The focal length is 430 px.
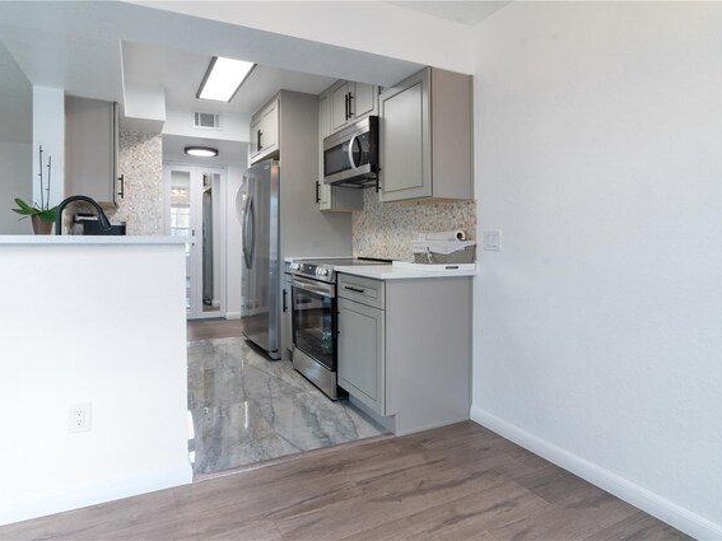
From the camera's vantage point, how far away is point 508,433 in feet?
7.82

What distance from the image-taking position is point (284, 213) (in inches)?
152

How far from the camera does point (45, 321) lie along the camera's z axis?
5.51 ft

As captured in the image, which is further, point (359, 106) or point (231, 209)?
point (231, 209)

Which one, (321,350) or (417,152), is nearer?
(417,152)

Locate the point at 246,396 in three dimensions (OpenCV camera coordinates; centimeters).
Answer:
(-81, 89, 305)

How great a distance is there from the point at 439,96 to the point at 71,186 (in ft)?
9.64

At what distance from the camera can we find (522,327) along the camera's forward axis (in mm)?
2309

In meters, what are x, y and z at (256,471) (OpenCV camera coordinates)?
(-0.49, 0.95, 2.03)

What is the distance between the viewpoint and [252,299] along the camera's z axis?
172 inches

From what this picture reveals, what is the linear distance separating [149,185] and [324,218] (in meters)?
1.97

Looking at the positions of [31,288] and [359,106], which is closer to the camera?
[31,288]

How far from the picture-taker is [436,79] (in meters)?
2.50

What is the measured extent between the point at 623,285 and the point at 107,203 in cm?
379

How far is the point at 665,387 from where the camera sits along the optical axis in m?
1.67

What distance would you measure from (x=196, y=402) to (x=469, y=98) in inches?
105

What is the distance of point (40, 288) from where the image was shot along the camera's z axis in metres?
1.67

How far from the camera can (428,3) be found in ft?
7.75

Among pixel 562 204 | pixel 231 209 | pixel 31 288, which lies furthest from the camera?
pixel 231 209

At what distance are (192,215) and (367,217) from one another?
3.34m

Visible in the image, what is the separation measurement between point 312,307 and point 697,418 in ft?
7.73

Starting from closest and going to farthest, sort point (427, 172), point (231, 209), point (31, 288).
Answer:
point (31, 288)
point (427, 172)
point (231, 209)

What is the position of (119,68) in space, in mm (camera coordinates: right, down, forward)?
(-1588, -1329, 2827)
